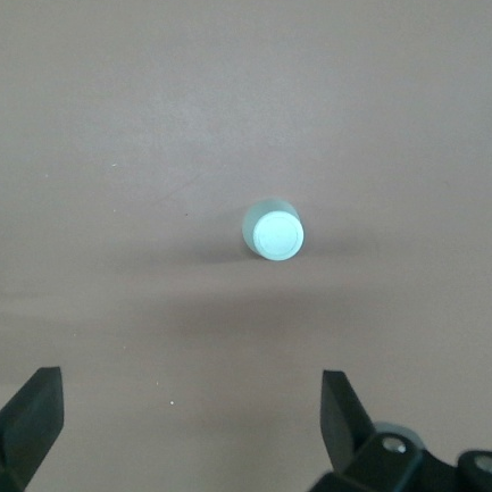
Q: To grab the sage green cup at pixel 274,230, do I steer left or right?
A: Hmm, right.
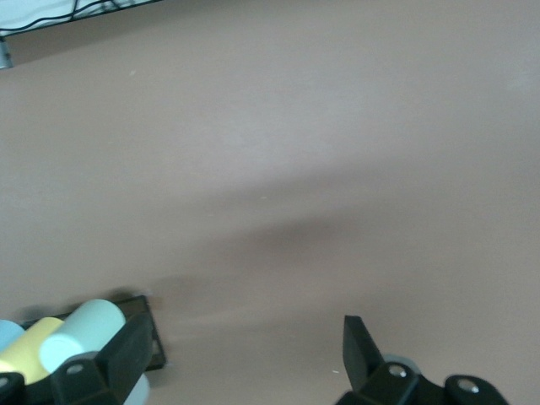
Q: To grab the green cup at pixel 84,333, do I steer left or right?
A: Hmm, left.
